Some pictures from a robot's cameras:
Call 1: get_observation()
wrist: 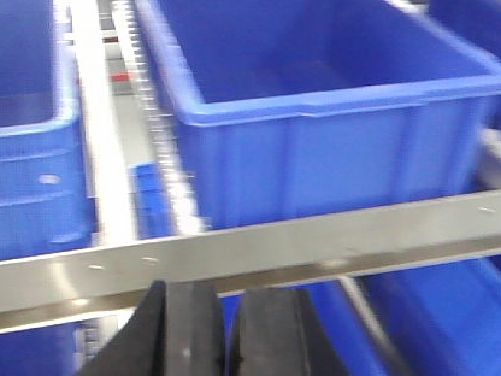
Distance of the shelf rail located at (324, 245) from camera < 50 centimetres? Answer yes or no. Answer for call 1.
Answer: No
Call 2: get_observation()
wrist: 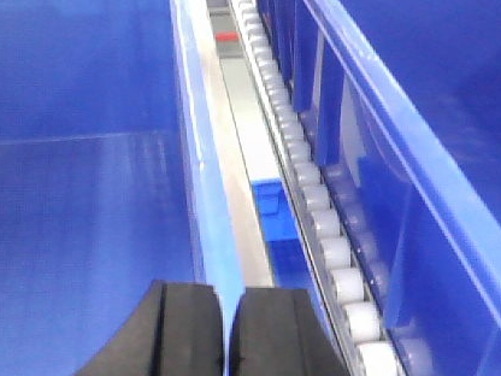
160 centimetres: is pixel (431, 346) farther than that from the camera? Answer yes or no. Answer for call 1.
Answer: No
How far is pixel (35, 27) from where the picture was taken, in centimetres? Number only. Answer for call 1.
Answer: 84.7
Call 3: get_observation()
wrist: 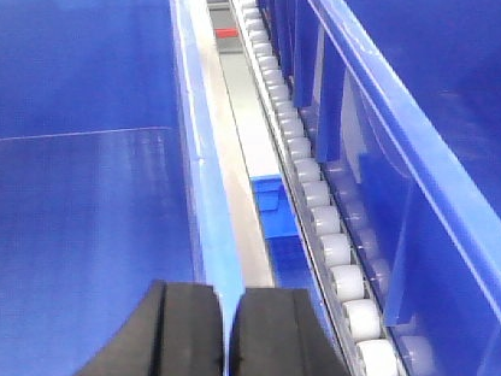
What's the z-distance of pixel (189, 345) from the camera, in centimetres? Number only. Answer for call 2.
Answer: 9.9
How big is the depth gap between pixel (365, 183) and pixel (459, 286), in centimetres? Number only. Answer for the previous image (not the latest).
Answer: 14.0
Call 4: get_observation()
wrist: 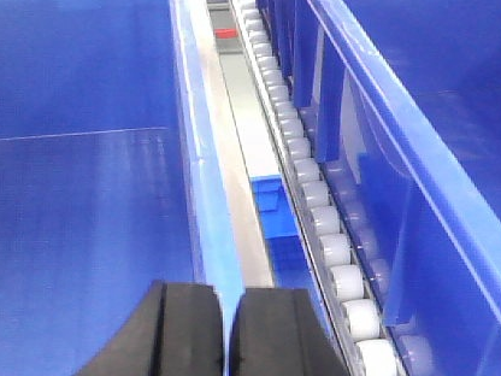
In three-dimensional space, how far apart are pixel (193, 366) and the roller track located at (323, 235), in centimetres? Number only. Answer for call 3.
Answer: 42.1
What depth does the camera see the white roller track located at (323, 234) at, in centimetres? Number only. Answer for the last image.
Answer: 51.8
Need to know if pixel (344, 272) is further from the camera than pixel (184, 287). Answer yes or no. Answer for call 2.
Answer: Yes
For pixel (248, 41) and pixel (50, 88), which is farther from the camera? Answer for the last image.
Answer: pixel (248, 41)
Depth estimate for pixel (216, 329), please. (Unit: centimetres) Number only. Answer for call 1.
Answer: 10.5
